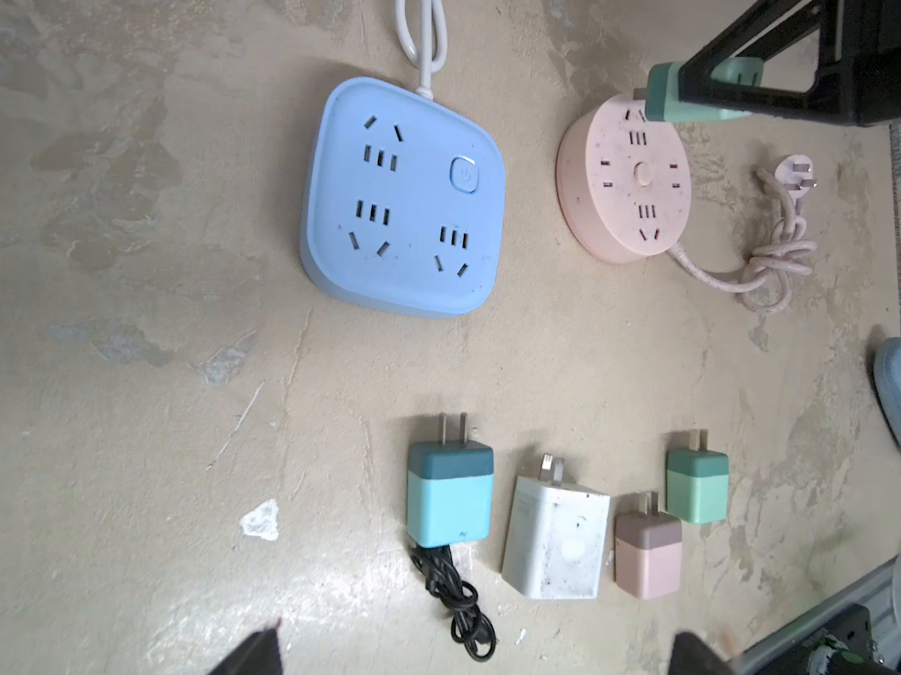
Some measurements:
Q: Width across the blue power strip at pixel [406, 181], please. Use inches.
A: Approximately 3.5 in.
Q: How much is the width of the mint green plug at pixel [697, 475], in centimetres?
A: Approximately 4.6 cm.
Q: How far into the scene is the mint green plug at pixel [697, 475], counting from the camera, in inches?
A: Approximately 12.7 in.
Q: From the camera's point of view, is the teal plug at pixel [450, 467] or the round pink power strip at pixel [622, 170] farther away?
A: The round pink power strip.
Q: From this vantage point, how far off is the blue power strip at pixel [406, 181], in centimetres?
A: Approximately 20.1 cm.
